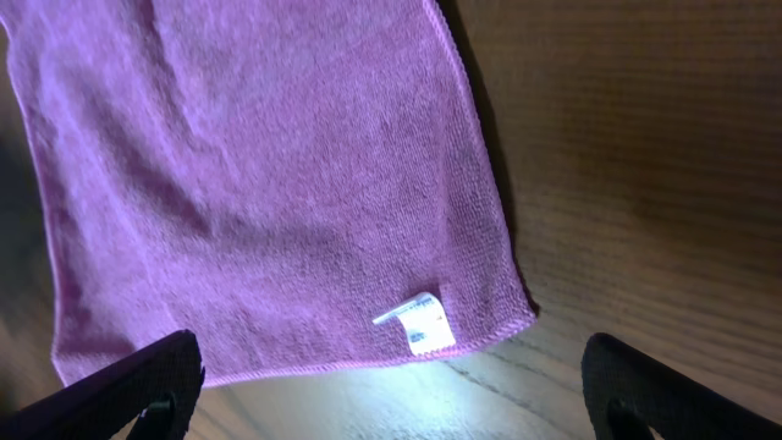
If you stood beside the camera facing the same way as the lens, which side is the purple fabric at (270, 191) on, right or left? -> left
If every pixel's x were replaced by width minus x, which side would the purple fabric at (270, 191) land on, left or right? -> right
